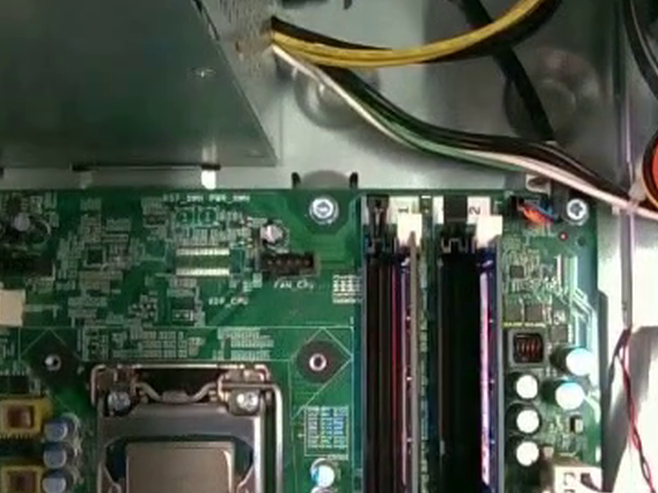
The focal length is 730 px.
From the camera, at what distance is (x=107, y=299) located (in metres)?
0.210

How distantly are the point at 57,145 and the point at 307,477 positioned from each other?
0.114 m

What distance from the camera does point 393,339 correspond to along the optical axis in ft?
0.661

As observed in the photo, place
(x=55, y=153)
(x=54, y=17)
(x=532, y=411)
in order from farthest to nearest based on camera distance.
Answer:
(x=55, y=153), (x=532, y=411), (x=54, y=17)

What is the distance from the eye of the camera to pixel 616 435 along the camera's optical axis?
0.206 meters

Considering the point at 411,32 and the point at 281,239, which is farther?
the point at 411,32

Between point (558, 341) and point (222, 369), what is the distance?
95 millimetres

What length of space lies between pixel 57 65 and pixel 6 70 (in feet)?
0.040

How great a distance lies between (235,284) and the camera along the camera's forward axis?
20.9 cm

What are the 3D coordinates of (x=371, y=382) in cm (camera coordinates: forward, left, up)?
(20.2, -1.2, -3.8)

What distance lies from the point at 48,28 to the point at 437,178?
0.120 meters

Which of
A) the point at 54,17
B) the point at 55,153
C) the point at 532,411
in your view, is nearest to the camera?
the point at 54,17

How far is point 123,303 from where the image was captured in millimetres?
210

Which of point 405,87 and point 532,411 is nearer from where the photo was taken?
point 532,411

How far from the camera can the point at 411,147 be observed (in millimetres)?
220

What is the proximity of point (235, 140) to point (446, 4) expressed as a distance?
0.083 meters

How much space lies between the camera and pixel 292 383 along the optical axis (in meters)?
0.204

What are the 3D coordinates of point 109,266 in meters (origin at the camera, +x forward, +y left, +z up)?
(0.212, 0.062, -0.006)

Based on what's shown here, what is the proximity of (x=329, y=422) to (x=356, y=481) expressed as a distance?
18 mm

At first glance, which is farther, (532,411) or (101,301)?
(101,301)

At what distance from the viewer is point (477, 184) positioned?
8.48 inches

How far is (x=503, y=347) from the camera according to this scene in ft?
0.647

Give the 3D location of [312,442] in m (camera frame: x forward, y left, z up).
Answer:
(0.202, 0.005, -0.055)
